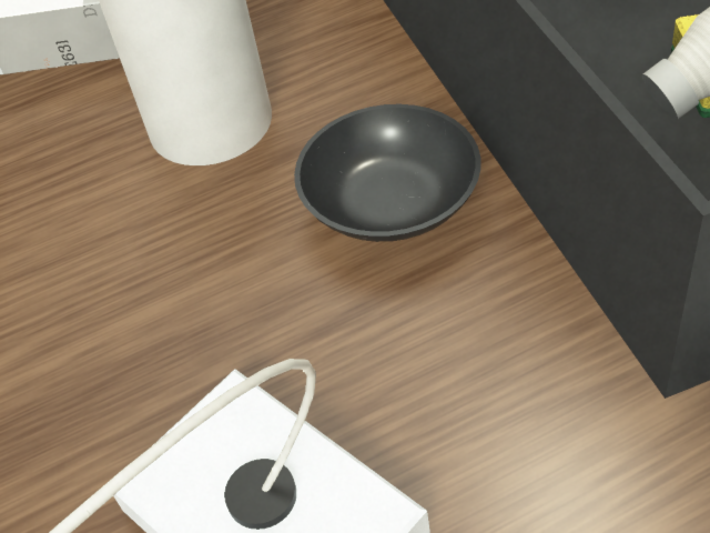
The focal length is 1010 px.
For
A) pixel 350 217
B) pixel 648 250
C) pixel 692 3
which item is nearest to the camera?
pixel 648 250

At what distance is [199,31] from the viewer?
520 mm

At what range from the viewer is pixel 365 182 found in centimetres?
55.5

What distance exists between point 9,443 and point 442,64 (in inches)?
12.53

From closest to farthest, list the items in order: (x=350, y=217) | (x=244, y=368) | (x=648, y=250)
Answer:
(x=648, y=250) → (x=244, y=368) → (x=350, y=217)

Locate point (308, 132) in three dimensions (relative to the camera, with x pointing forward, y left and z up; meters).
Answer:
(0.593, 0.027, 0.079)

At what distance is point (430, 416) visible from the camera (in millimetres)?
458

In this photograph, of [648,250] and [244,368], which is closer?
[648,250]

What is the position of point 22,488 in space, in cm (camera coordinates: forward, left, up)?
(46.0, 15.2, -10.1)

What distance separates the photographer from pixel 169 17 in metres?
0.51

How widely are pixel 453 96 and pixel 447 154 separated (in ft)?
0.20

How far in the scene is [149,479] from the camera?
0.42m

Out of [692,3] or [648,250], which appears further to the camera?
[692,3]

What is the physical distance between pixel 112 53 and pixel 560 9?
0.29 meters

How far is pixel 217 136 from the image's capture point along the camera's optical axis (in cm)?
57.1

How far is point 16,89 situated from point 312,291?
27.5 centimetres

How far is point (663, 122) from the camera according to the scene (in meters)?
0.56

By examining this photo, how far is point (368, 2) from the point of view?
0.67 meters

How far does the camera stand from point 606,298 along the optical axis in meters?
0.47

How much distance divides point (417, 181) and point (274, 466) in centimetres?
20.7

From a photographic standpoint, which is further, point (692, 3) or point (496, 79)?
point (692, 3)

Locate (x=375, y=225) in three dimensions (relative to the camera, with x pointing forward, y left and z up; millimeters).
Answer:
(533, -11, 21)

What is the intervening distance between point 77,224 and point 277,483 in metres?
0.23
